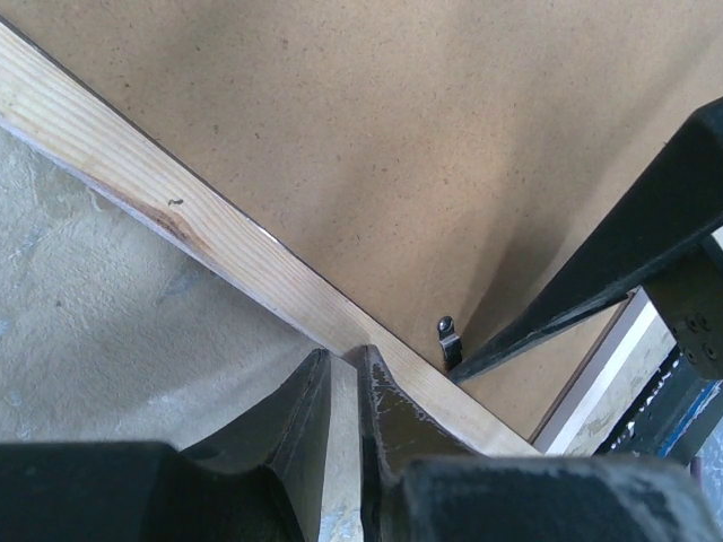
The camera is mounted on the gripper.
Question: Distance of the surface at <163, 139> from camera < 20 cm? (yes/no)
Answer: Yes

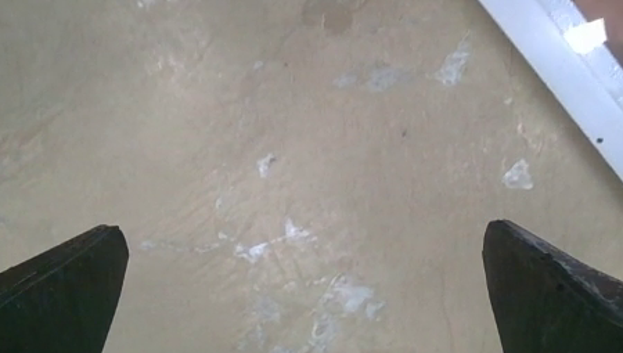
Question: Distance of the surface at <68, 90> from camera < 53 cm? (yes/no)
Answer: Yes

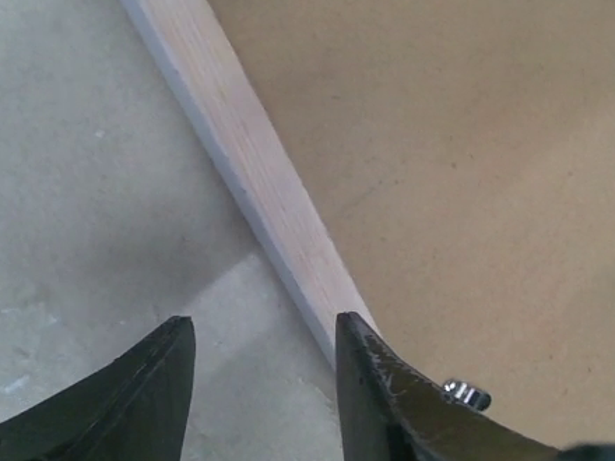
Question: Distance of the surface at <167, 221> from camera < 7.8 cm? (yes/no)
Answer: No

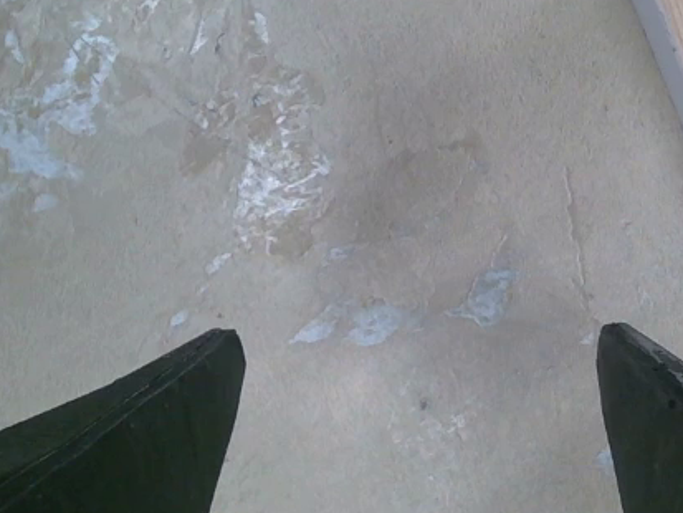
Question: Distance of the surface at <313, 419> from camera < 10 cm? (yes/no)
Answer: No

